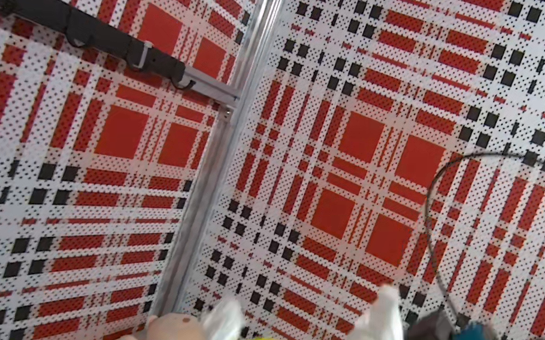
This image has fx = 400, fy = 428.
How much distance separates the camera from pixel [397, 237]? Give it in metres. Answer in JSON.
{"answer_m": 0.674}
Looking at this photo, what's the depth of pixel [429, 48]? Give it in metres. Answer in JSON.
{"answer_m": 0.676}
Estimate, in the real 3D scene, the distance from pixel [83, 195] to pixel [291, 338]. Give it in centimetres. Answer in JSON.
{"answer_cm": 41.2}
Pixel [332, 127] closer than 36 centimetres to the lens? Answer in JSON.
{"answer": false}
